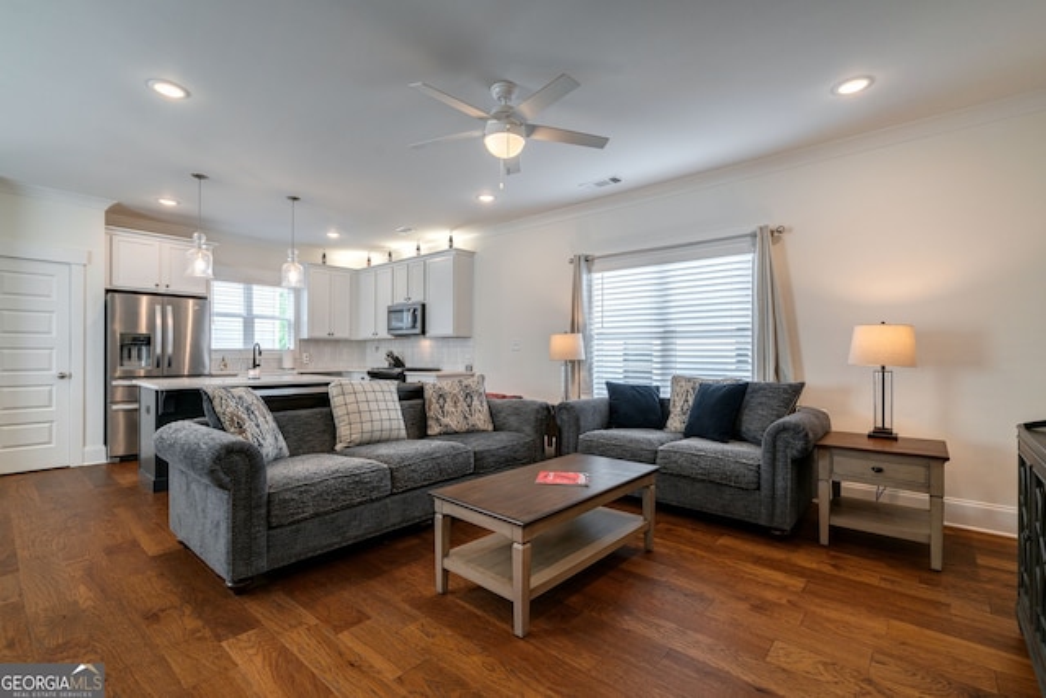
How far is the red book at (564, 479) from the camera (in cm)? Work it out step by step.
Edges: (536, 477), (588, 479)
Actual size ~ 26.7 cm
Size in pixels = sqrt((588 - 536)**2 + (479 - 477)**2) = 52 px
Focal length ~ 480 px
Depth = focal length * actual size / size in pixels = 480 * 26.7 / 52 = 246.5 cm
